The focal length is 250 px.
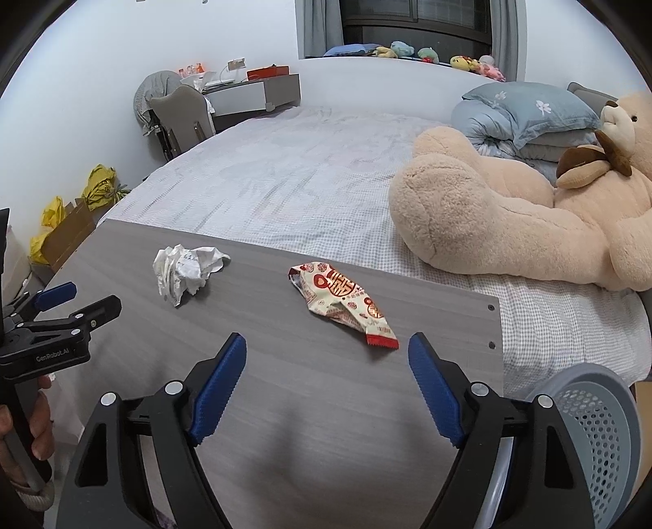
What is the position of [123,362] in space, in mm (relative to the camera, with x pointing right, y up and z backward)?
(-221, -92, -193)

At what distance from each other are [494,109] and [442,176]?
0.852 meters

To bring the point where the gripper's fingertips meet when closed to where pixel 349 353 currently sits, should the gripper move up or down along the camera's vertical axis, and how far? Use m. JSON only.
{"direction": "down", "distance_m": 0.027}

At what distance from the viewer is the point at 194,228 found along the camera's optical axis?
1.652 feet

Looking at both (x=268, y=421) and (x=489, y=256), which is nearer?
(x=268, y=421)

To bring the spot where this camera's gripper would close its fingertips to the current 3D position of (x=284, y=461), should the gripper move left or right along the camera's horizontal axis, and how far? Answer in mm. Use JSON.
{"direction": "left", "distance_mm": 32}

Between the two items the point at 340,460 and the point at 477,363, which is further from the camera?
the point at 477,363

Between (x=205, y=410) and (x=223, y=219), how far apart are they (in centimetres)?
52.5

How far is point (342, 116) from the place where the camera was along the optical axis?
3.866 ft

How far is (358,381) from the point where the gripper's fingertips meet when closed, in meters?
0.078

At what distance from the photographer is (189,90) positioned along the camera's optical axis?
879 millimetres

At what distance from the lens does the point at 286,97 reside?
1277mm

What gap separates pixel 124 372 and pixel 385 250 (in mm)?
429

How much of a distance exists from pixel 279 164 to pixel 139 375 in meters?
0.696

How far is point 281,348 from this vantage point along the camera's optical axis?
0.210 meters

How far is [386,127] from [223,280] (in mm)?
1109

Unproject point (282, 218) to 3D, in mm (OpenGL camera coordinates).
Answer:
(-94, 125, -508)

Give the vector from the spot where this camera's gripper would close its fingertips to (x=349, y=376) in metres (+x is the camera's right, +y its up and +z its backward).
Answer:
(0.016, -0.043, -0.061)

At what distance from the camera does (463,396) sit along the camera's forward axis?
69 millimetres

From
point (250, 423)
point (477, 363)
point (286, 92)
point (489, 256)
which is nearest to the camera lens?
point (250, 423)

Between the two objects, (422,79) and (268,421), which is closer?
(268,421)

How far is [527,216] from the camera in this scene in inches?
12.38

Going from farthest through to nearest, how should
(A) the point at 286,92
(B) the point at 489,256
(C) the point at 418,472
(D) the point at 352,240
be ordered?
(A) the point at 286,92 → (D) the point at 352,240 → (B) the point at 489,256 → (C) the point at 418,472

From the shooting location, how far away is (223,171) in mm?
713

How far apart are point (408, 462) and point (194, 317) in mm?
238

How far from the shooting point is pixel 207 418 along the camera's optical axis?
67mm

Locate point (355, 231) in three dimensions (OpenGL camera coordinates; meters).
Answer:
(0.053, 0.087, -0.466)
